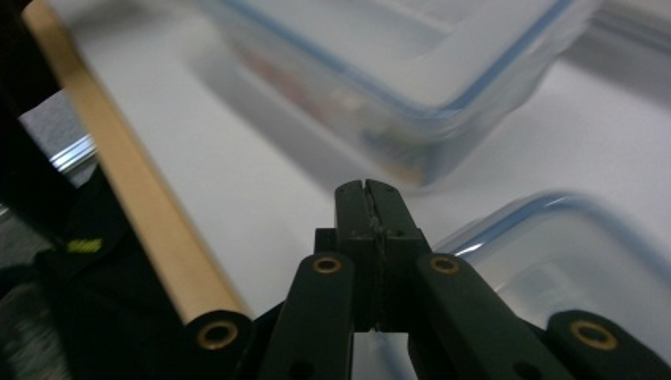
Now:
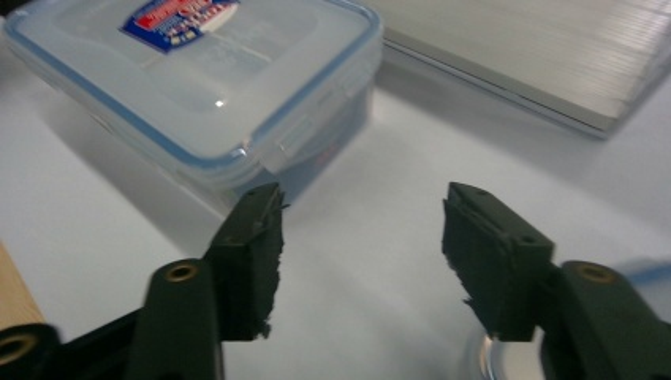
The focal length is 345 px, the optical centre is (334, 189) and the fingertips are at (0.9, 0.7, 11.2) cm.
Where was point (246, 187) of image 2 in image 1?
[450, 144]
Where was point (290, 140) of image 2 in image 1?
[502, 95]
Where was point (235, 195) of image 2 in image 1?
[438, 152]
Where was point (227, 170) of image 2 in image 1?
[442, 122]
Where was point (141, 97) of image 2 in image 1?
[337, 40]
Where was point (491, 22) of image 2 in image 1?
out of view
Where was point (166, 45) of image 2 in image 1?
out of view
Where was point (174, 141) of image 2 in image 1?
[383, 88]
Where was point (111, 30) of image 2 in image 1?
out of view
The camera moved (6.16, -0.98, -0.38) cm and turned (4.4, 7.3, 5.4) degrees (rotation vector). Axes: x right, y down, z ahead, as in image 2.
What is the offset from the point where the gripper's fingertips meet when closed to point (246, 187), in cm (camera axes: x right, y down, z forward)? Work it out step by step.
Same point in image 1: (450, 144)
Lens distortion: small
With the camera's turn undone = (450, 144) rotated by (-4.4, -7.3, -5.4) degrees = (399, 164)
Parallax in x = 399 - 246 = 153 px
Pixels from centre = 399 - 334 = 65 px
Depth = (focal length * move right - pixels from centre * move ahead) / parallax = (345 * 6.16 - 65 * (-0.38)) / 153 = (2125.2 - (-24.7)) / 153 = 2149.9 / 153 = 14.1 cm
Right of the camera = (x - centre x) * depth / focal length = (246 - 334) * 14.1 / 345 = -3.6 cm
Down from the camera = (y - centre y) * depth / focal length = (187 - 189) * 14.1 / 345 = -0.1 cm
Offset = (right, down, depth) - fingertips = (-3.6, -0.1, 14.1) - (0.9, 0.7, 11.2) = (-4.5, -0.8, 2.9) cm
Would the fingertips close on that exact spot? no
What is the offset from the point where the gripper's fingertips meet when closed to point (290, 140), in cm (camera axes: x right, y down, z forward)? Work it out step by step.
Same point in image 1: (502, 95)
Lens distortion: small
With the camera's turn undone = (502, 95) rotated by (-4.4, -7.3, -5.4) degrees = (441, 115)
Parallax in x = 441 - 290 = 151 px
Pixels from centre = 441 - 334 = 107 px
Depth = (focal length * move right - pixels from centre * move ahead) / parallax = (345 * 6.16 - 107 * (-0.38)) / 151 = (2125.2 - (-40.66)) / 151 = 2165.86 / 151 = 14.3 cm
Right of the camera = (x - centre x) * depth / focal length = (290 - 334) * 14.3 / 345 = -1.8 cm
Down from the camera = (y - centre y) * depth / focal length = (140 - 189) * 14.3 / 345 = -2.0 cm
Offset = (right, down, depth) - fingertips = (-1.8, -2.0, 14.3) - (0.9, 0.7, 11.2) = (-2.7, -2.7, 3.1) cm
Would the fingertips close on that exact spot? no
